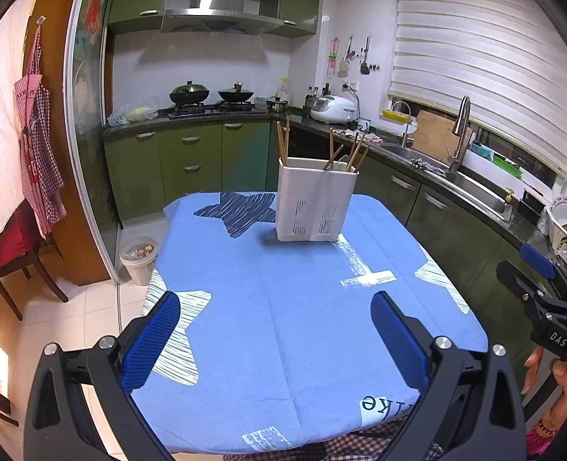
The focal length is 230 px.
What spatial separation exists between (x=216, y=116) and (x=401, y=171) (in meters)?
1.275

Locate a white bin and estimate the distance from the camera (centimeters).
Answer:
(139, 257), 112.0 centimeters

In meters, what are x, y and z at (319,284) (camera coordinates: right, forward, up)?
(0.063, 0.385, -0.092)

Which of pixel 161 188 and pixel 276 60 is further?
pixel 276 60

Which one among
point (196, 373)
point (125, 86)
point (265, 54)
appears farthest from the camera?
point (265, 54)

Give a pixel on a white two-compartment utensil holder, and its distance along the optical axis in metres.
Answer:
(315, 201), 0.427 metres

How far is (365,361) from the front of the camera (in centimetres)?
26.8

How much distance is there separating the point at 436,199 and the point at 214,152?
4.883 feet

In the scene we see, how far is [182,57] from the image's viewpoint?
4.782 ft

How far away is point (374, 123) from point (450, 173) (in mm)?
790

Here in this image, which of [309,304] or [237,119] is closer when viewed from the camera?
[309,304]

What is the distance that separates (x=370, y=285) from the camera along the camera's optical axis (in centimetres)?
39.1

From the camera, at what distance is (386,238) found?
0.524 m

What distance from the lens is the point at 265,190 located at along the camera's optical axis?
2.085 meters

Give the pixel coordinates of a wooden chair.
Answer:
[14,253]

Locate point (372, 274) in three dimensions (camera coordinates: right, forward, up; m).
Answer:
(0.172, 0.417, -0.084)

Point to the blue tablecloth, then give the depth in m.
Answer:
[296, 322], 0.318 m

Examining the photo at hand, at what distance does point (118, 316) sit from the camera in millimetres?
955

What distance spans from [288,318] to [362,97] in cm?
178.6

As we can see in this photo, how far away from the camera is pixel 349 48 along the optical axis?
142.7 cm

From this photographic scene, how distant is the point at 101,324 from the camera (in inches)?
34.37
